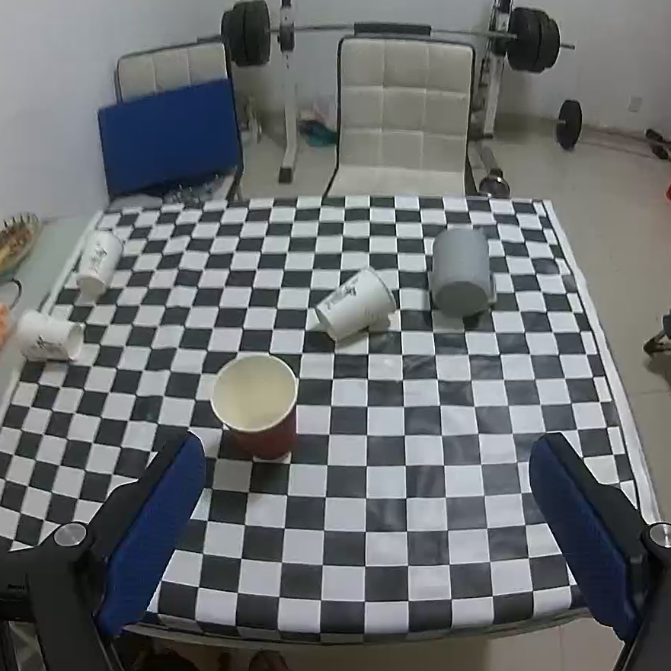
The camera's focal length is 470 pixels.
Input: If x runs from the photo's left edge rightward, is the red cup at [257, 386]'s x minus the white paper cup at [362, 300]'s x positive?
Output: No
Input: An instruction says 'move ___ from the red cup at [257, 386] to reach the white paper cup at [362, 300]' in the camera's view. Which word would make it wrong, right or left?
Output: Left
